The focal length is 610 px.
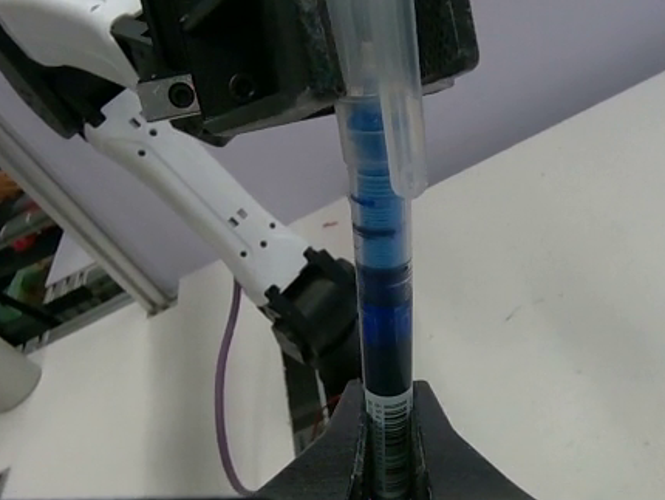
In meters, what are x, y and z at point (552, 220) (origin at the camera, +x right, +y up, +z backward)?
(0.240, 0.032, -0.646)

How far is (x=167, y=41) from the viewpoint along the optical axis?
0.487 ft

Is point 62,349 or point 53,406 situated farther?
point 62,349

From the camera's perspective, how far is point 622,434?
44.4 centimetres

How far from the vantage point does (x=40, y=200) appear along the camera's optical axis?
2.473ft

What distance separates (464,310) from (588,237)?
148 millimetres

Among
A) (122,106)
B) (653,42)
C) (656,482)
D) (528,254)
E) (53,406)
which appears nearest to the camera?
(656,482)

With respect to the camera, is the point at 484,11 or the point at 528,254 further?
the point at 484,11

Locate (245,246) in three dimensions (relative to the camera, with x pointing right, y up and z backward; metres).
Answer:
(-0.070, 0.002, -0.511)

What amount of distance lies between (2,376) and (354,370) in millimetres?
530

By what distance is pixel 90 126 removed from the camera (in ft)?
1.601

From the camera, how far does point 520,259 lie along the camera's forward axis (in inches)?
24.76

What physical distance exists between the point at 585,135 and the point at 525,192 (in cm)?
11.0

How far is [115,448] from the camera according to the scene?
0.707m

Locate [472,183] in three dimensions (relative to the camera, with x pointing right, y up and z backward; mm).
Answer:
(176, 83, -757)

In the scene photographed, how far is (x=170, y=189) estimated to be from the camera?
0.501 meters

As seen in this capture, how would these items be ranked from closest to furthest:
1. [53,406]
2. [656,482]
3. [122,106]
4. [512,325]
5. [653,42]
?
1. [656,482]
2. [122,106]
3. [512,325]
4. [653,42]
5. [53,406]

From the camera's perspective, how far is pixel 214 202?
506mm

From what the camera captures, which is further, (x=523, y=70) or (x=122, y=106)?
(x=523, y=70)

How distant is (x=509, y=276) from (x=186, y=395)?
39.2 cm

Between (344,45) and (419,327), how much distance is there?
1.840 ft

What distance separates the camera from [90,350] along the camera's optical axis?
0.879m
